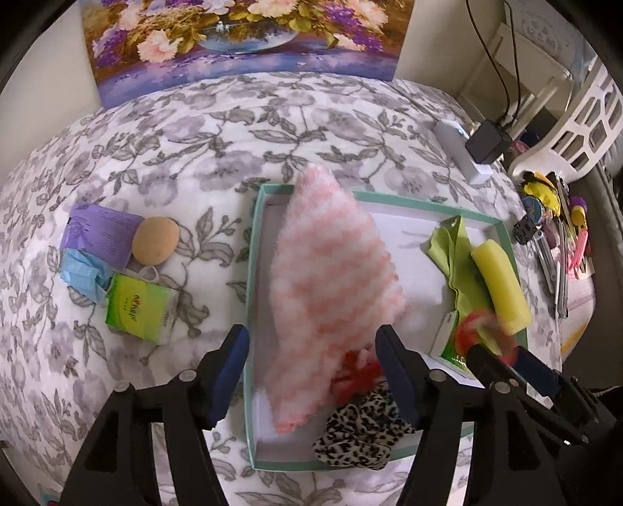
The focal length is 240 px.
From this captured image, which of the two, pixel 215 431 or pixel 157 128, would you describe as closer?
pixel 215 431

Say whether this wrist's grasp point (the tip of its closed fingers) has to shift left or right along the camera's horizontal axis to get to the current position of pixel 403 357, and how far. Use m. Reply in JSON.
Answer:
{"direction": "right", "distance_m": 0.038}

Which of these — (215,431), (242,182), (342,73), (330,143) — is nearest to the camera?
(215,431)

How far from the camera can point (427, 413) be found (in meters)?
0.06

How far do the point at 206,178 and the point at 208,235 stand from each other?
7.0 cm

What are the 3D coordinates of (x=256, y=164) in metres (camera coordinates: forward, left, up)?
(0.242, 0.059, 0.113)

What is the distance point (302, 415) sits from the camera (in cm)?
12.6

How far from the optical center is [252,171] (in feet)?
0.78

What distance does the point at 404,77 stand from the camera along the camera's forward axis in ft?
1.26

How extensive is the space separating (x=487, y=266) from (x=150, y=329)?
0.30 m

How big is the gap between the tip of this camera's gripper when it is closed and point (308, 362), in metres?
0.03

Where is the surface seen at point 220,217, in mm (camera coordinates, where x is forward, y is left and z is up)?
(216, 87, 48)

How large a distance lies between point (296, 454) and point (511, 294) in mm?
239

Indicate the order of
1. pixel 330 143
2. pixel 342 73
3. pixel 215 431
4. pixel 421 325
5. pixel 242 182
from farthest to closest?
pixel 342 73, pixel 330 143, pixel 242 182, pixel 421 325, pixel 215 431

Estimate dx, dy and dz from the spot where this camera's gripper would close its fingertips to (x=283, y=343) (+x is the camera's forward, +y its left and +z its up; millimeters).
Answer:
(17, 17, -14)

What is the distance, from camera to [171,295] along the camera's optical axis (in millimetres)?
169

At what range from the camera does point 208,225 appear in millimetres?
212

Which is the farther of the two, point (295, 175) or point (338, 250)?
point (295, 175)

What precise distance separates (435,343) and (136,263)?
0.30 metres

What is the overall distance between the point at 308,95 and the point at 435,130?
21.3 centimetres

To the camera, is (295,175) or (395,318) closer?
(395,318)

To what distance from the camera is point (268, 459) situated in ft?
0.47

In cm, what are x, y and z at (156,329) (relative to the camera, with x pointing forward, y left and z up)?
(15.4, 12.0, -4.8)

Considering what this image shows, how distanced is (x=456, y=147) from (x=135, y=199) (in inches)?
17.38

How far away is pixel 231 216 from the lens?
0.715 feet

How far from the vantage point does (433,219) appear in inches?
9.47

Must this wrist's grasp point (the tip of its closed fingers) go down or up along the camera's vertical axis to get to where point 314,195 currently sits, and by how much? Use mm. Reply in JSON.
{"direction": "up", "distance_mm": 87}
